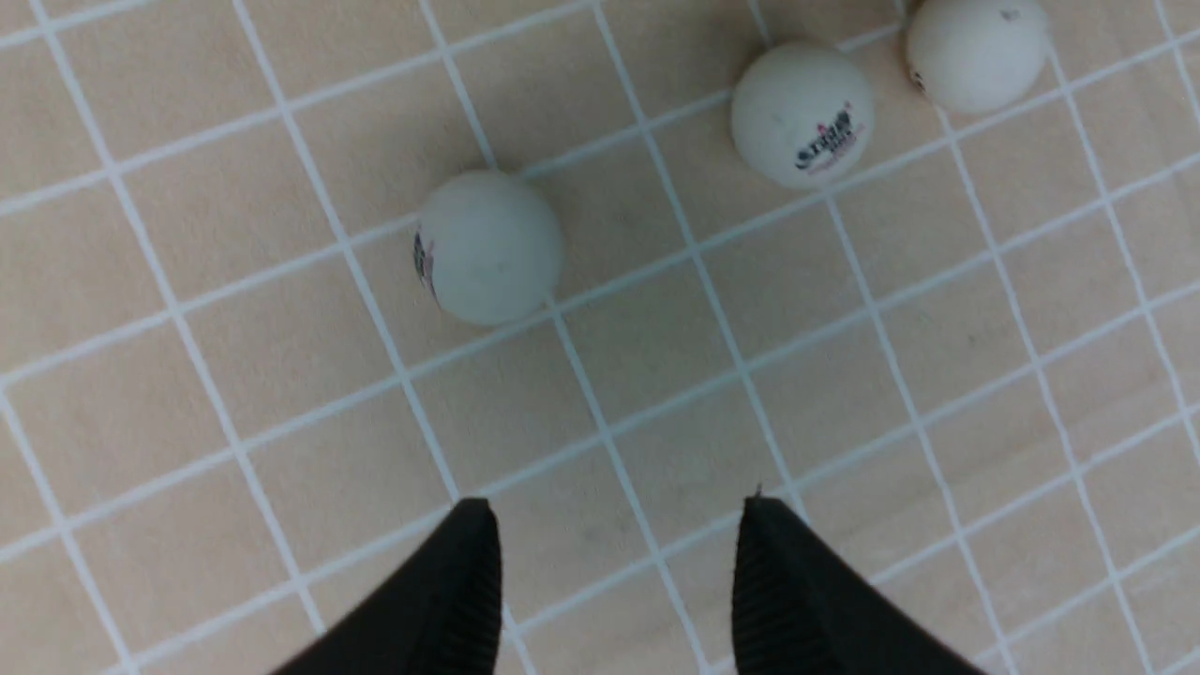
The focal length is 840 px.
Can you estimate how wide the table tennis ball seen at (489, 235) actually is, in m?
0.037 m.
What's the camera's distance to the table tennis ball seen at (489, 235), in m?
0.211 m.
